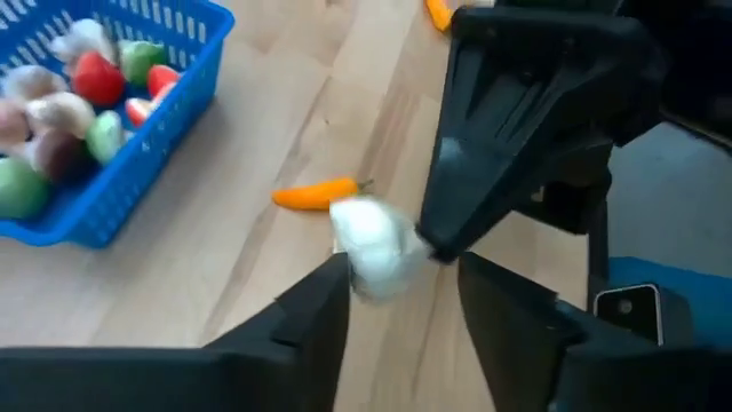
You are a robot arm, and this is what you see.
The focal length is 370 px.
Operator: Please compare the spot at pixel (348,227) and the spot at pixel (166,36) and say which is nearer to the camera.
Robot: the spot at pixel (348,227)
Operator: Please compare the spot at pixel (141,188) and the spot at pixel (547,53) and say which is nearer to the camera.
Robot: the spot at pixel (547,53)
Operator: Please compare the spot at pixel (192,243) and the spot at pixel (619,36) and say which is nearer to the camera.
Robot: the spot at pixel (619,36)
